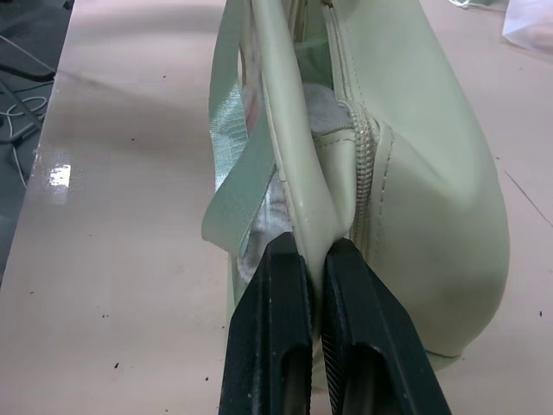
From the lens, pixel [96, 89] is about 12.9 in away.
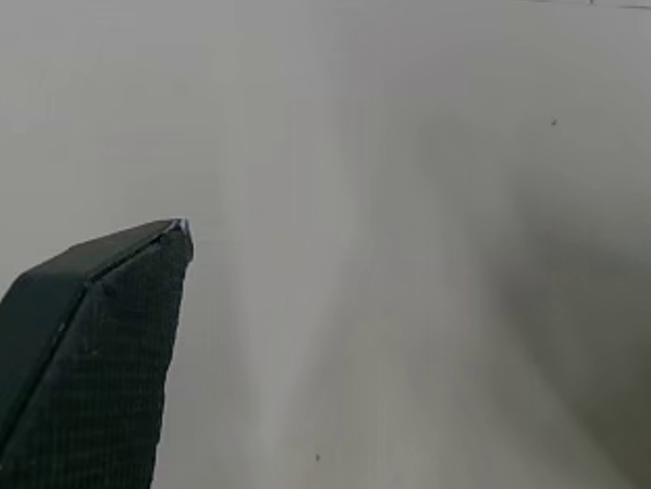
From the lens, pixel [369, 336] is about 8.1 in away.
